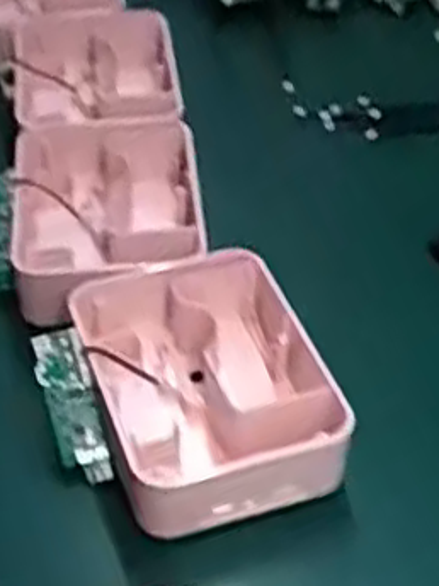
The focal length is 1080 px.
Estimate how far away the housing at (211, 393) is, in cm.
50.4
